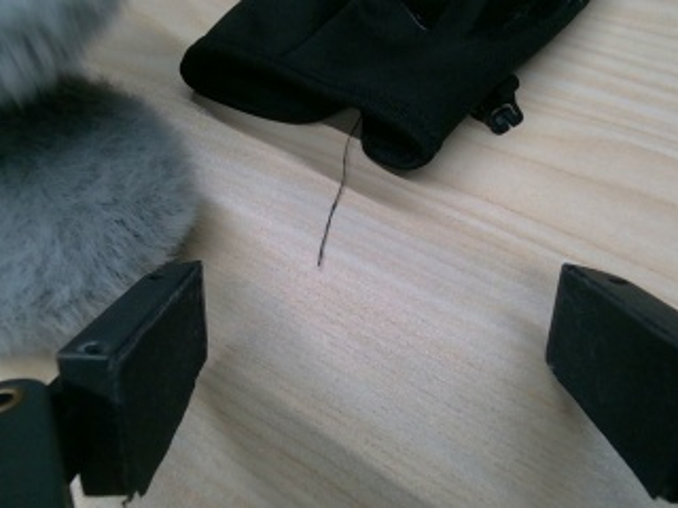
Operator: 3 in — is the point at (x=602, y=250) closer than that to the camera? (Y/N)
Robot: N.
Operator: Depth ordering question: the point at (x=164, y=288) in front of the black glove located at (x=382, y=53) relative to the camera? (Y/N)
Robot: Y.
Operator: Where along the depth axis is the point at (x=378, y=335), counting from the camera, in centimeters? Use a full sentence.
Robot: From the lens, the point at (x=378, y=335) is about 11.0 cm away.
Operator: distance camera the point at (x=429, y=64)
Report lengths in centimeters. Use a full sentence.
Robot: The point at (x=429, y=64) lies at roughly 12.9 cm from the camera.
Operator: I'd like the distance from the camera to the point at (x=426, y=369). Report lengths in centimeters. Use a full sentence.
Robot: The z-distance from the camera to the point at (x=426, y=369) is 10.6 cm.
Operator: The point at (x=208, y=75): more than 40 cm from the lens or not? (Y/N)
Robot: N.
